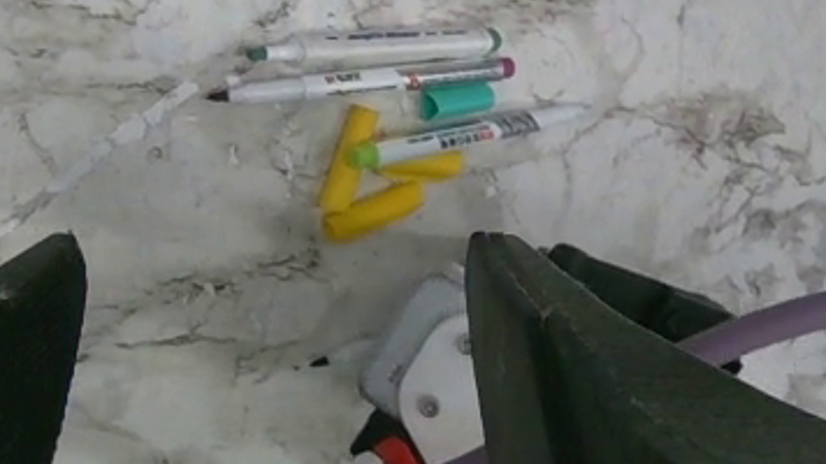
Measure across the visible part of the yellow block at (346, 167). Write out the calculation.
Physical size: about 4.2 cm
Edge pixels: (332, 212), (365, 108)
Size in the image = sqrt((365 - 332)^2 + (212 - 108)^2) = 109 px
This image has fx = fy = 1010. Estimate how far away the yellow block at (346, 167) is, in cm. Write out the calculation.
Distance from the camera = focal length * physical size / size in the image = 1010 * 4.2 / 109 = 38.9 cm
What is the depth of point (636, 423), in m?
0.08
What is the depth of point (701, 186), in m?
0.51
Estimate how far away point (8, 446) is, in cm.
11.1
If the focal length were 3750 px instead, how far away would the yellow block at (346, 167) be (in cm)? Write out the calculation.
Distance from the camera = focal length * physical size / size in the image = 3750 * 4.2 / 109 = 144.5 cm
